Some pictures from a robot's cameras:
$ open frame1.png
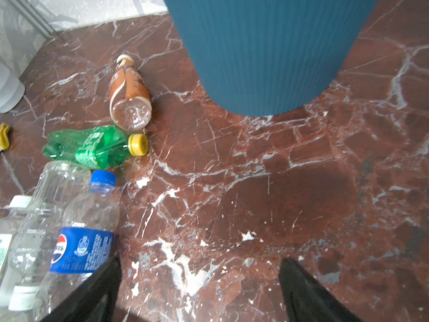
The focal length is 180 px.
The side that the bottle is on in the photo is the left.
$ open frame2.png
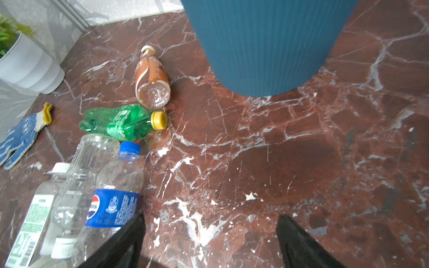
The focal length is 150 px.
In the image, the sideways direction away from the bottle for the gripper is right.
